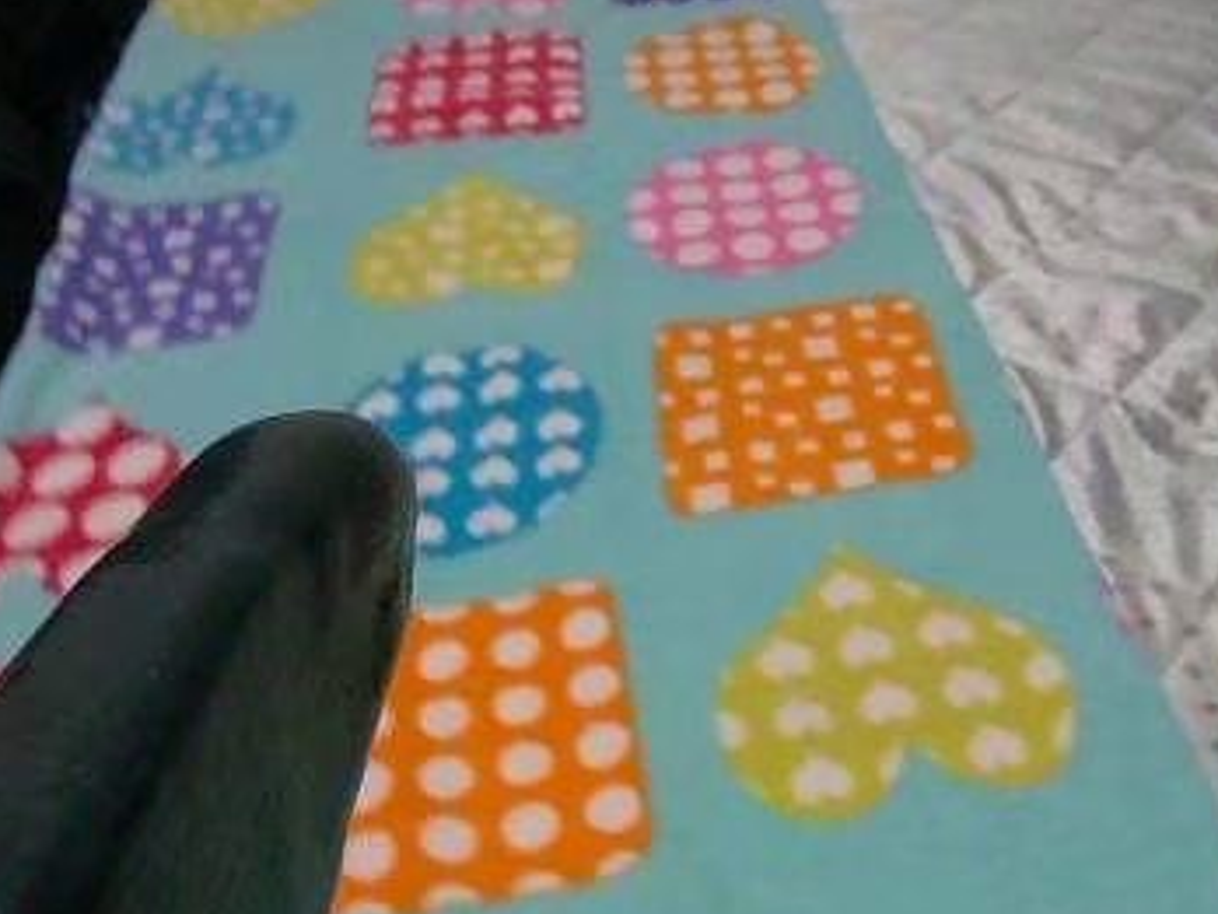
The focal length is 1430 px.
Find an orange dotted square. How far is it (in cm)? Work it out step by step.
Location: (820, 400)
Edge pixels: (658, 423), (946, 386)
Size in pixels = sqrt((946 - 658)^2 + (423 - 386)^2) = 290 px
Real size ≈ 13.2 cm
Distance = focal length * real size / size in pixels = 1430 * 13.2 / 290 = 65.1 cm
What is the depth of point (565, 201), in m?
0.79
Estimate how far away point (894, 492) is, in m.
0.60
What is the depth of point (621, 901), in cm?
45.1
